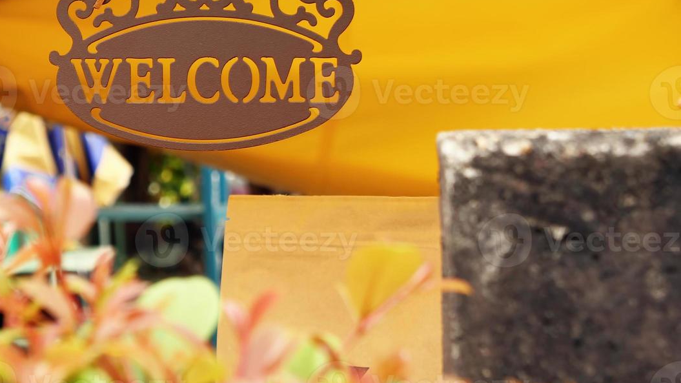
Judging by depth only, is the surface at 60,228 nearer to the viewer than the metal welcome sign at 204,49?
Yes.
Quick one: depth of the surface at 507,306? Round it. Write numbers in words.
Seventy-six centimetres.
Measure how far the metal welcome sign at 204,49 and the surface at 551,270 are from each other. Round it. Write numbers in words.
Forty-seven centimetres.
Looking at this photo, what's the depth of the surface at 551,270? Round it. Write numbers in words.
Seventy-six centimetres.
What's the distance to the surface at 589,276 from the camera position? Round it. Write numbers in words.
Seventy-five centimetres.
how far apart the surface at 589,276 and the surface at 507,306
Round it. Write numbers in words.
Five centimetres.
